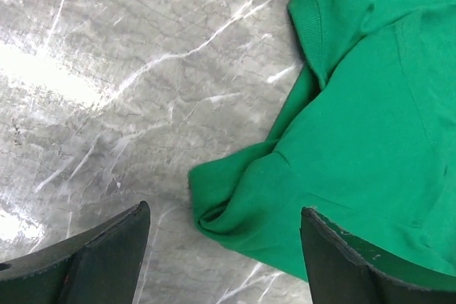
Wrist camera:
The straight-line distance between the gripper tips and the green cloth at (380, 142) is 18 centimetres.
